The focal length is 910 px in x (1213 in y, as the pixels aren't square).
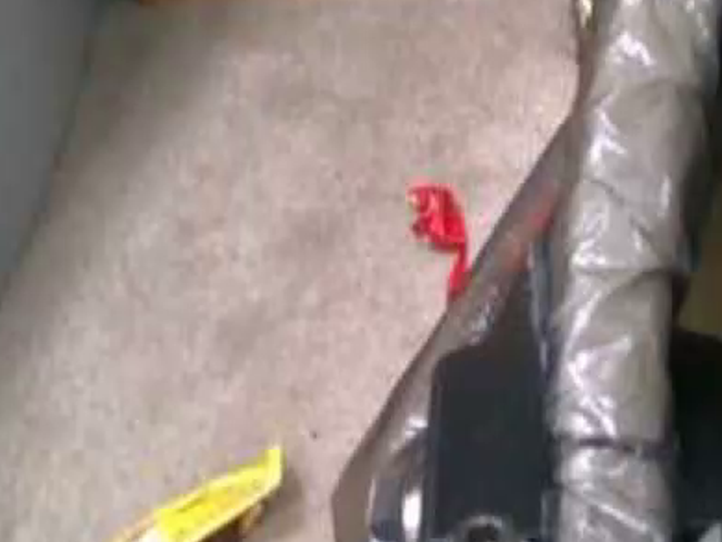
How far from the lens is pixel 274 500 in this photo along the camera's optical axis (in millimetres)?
675

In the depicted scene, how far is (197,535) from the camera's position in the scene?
649 mm

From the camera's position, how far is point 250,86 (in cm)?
97.7

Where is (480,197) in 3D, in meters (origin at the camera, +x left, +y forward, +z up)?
(-0.109, 0.814, 0.050)

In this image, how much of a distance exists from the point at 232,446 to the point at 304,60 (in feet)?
1.27

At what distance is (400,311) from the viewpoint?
755 millimetres

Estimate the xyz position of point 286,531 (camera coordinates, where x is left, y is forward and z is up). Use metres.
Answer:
(0.052, 0.653, -0.139)

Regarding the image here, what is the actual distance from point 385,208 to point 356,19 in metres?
0.25

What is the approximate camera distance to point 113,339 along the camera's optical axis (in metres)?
0.80

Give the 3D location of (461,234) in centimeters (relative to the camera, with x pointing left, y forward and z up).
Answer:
(-8.9, 78.6, 2.4)

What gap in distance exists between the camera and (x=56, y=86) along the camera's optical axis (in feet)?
3.04

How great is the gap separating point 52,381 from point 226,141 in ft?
0.82

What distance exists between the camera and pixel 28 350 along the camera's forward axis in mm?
814

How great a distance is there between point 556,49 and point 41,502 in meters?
0.57

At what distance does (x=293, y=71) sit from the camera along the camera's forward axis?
98.2cm

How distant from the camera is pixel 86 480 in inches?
28.41
